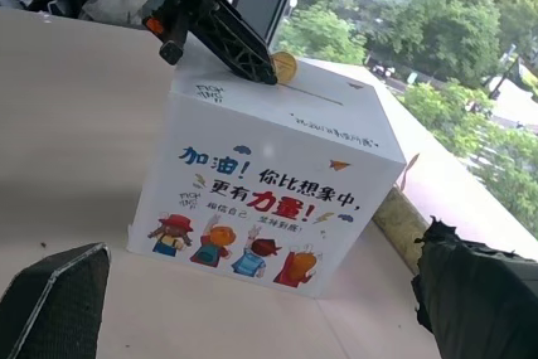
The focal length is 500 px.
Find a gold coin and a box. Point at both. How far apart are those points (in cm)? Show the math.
Gold coin: pixel (286, 64), depth ≈ 37.2 cm
Box: pixel (269, 176), depth ≈ 34.4 cm
Offset across the image ≈ 8.9 cm
Depth offset = 37.2 - 34.4 = 2.8 cm
Straight-line distance = √(offset across the image² + depth offset²) = √(8.9² + 2.8²) = 9.3 cm
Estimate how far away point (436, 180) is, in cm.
62.8
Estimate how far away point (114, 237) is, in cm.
40.0
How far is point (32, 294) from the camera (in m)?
0.072
